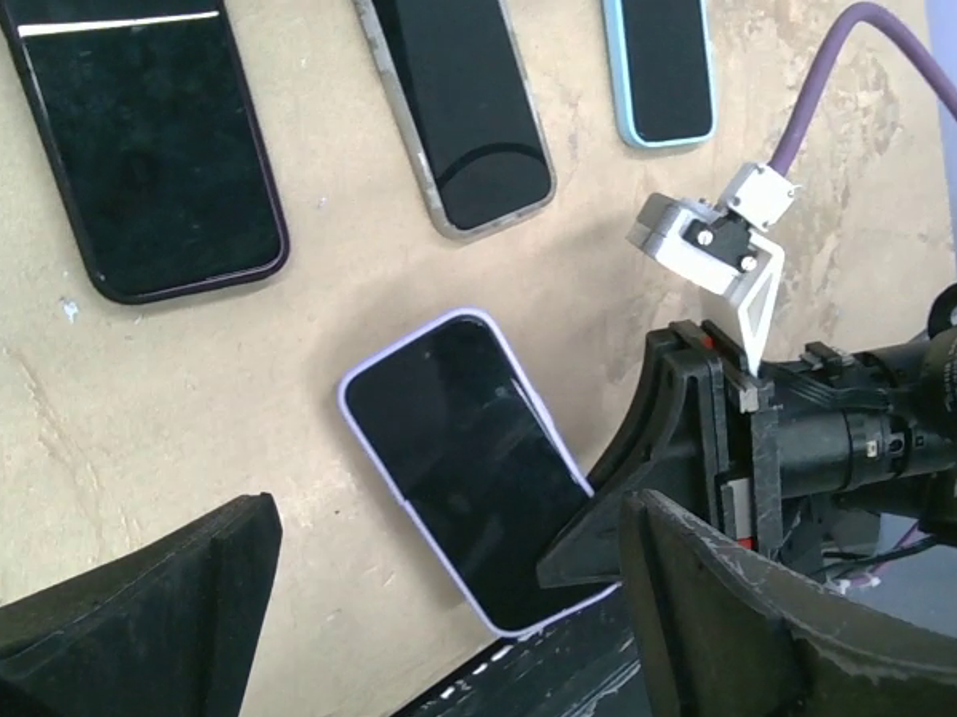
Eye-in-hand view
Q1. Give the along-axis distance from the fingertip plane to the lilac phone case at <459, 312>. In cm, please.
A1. 15.8 cm

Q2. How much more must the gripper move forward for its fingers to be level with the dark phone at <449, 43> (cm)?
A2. 25.3 cm

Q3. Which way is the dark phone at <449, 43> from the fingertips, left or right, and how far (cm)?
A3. left by 0.9 cm

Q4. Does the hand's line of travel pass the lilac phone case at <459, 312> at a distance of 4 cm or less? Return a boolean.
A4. false

